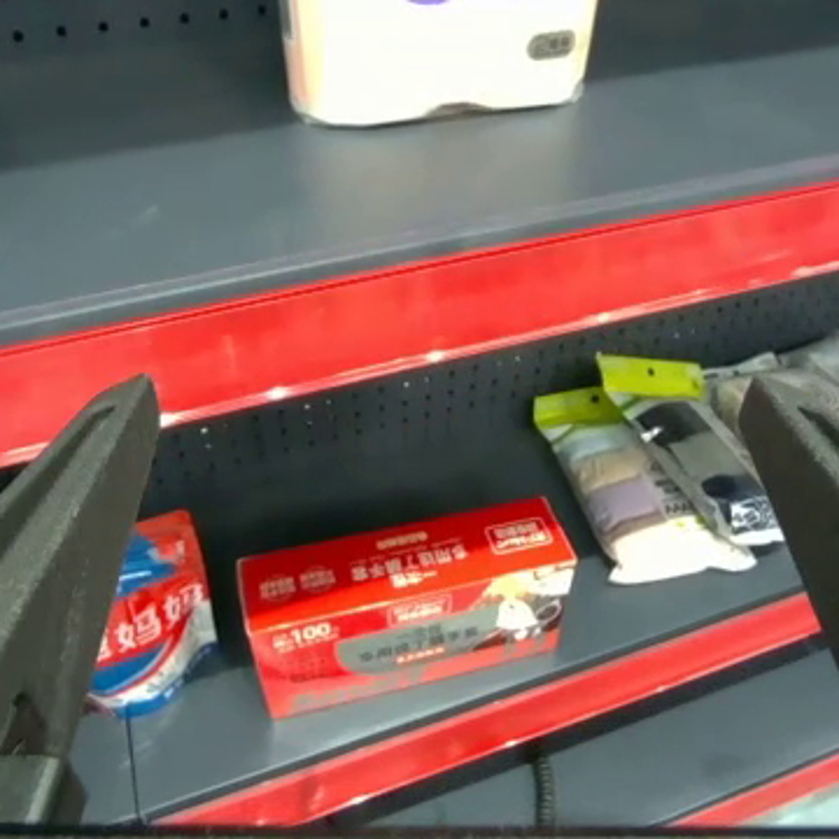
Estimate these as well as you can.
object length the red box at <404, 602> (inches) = 9.1
